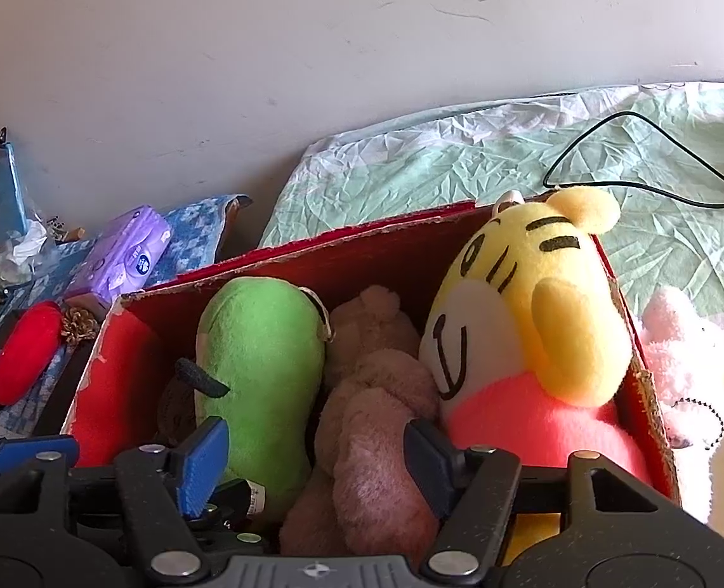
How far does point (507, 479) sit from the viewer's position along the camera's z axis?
0.268 ft

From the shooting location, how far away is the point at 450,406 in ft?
0.61

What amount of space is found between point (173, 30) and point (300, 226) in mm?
347

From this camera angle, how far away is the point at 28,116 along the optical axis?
0.66 metres

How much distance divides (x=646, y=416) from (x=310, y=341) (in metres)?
0.16

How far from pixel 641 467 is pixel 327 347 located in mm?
166

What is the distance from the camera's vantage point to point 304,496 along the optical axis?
0.21m

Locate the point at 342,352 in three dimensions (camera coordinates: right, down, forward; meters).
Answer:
(-0.010, 0.030, 0.244)

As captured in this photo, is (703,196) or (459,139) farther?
(459,139)

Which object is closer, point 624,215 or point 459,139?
point 624,215

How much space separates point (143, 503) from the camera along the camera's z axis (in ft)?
0.22

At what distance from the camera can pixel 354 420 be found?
195 millimetres

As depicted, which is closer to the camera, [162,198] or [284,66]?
[284,66]

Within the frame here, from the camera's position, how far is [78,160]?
729mm

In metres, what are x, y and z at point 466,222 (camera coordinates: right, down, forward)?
(0.054, -0.036, 0.238)

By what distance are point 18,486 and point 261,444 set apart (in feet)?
0.52

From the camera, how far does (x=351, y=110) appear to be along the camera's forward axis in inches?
23.77

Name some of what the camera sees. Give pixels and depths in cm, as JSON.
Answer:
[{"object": "brown plush bear", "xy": [376, 406], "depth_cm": 19.7}, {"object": "red cardboard box", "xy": [97, 381], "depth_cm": 25.5}, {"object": "yellow tiger plush", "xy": [528, 305], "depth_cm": 15.8}, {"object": "green plush", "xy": [262, 381], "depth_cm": 22.4}]
